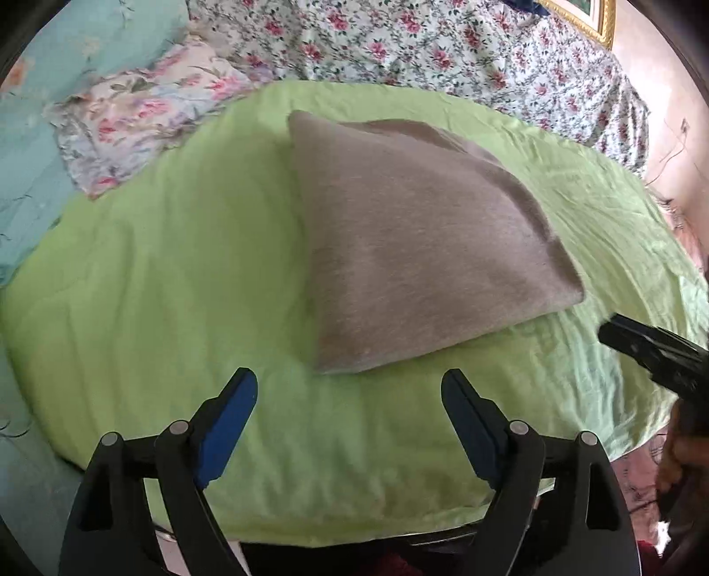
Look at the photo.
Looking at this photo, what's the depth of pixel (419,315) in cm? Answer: Approximately 16.2 centimeters.
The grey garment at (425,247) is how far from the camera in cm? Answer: Approximately 17.8 centimeters.
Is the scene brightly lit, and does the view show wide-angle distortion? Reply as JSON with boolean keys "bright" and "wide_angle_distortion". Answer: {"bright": true, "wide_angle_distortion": true}
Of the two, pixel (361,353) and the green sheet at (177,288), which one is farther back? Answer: The green sheet at (177,288).
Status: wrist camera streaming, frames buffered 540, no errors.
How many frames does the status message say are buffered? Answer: 540 frames
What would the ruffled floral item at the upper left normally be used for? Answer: Resting your head on
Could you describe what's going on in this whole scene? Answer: A grayish-brown piece of cloth lies on a light green sheet, with floral fabrics around the far side and a gold picture frame at the top right. Two black gripper jaws with blue pads reach in from the bottom, and a hand is holding another dark device at the right edge.
